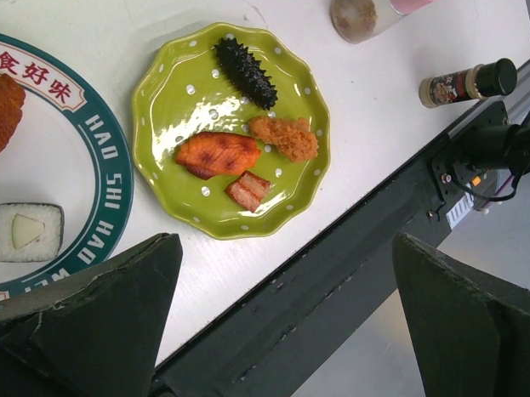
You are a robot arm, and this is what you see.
Which way in the image should the black-capped spice bottle near (x=487, y=80) be dragged so it ends up nearer the sushi roll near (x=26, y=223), left or right?
Left.

Suppose I mirror this picture across its horizontal axis. Would the black-capped spice bottle near (x=487, y=80) then appear on the right or left?
Right.

If you ran np.flipud on the photo, which side would the sushi roll appear on, left or right?
Left.

If you index the photo as a matrix with rows counted from the top, does the sushi roll sit in a later row than the black-capped spice bottle near (x=487, y=80)?
Yes.

